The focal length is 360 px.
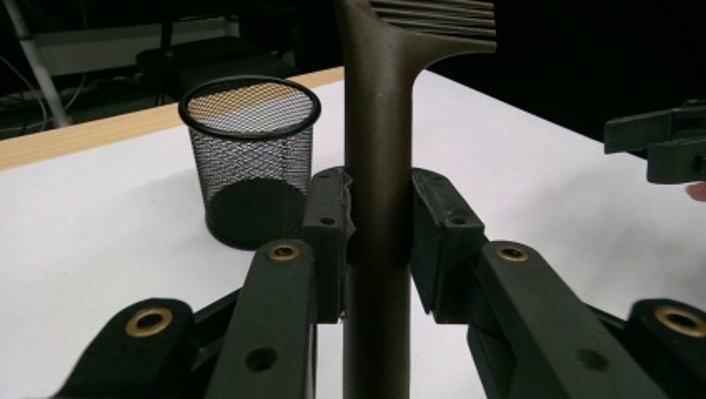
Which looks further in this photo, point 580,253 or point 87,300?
point 580,253

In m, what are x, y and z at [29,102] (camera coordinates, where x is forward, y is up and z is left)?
(1.592, 0.434, 1.438)

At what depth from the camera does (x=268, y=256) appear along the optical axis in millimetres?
67

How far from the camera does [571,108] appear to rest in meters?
0.685

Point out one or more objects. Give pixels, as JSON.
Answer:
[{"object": "mesh cup", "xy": [248, 163]}]

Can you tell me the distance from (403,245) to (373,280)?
0.038 ft

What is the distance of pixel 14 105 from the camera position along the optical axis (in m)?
1.577

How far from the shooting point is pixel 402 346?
0.091 metres

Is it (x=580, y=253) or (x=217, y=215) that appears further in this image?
(x=580, y=253)

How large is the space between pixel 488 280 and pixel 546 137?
1.512 ft

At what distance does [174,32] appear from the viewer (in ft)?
4.758

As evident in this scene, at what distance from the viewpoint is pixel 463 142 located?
0.425m

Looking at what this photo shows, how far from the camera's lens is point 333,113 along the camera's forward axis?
44.5cm

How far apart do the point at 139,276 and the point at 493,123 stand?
1.408ft

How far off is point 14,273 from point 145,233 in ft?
0.253

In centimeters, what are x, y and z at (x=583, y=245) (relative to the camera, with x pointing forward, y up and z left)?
(30.8, -3.9, -19.7)

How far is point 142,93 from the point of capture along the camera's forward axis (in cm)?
178.2

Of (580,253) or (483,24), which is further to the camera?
(580,253)
